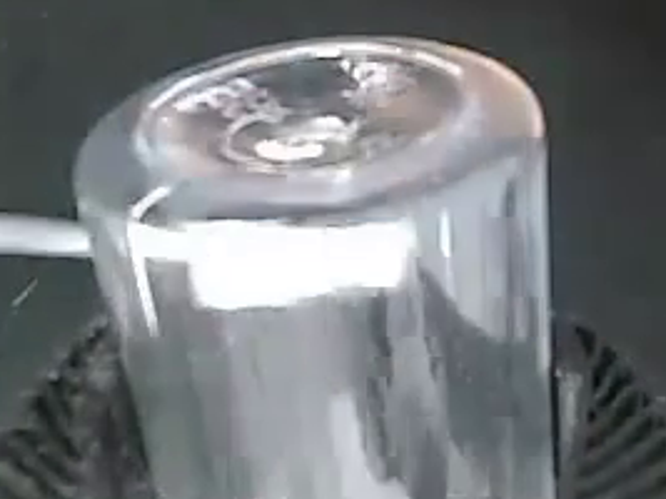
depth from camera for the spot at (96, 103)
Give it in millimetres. The camera is 211 millimetres from the spot at (96, 103).
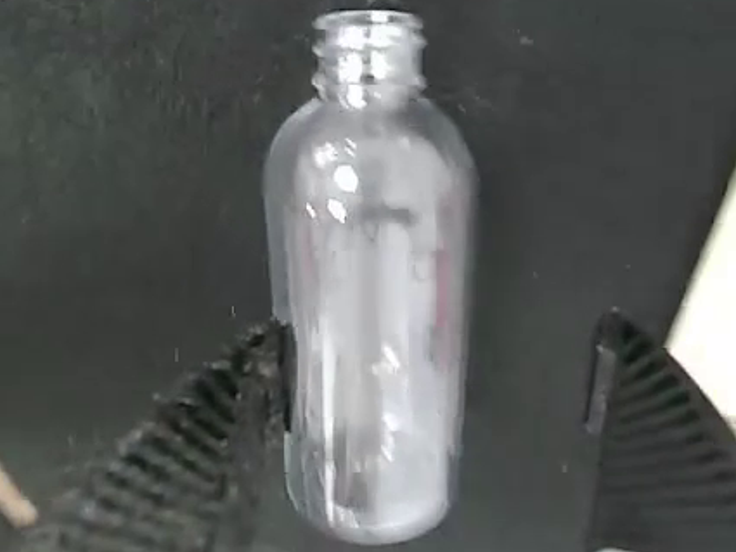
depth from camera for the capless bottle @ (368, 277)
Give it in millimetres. The camera is 159 millimetres from the capless bottle @ (368, 277).
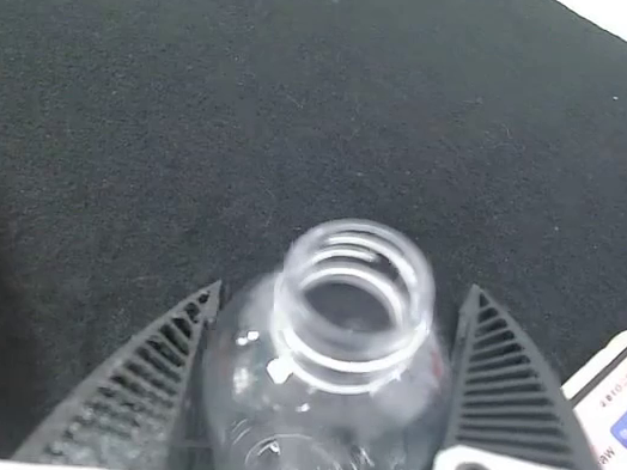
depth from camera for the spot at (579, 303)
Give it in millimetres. The camera is 192 millimetres from the spot at (579, 303).
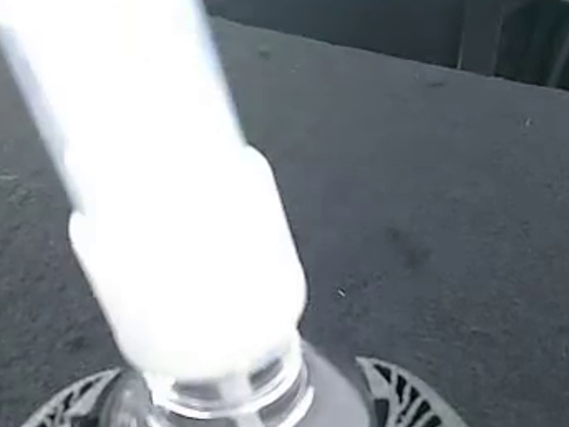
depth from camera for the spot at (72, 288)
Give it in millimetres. The camera is 326 millimetres from the spot at (72, 288).
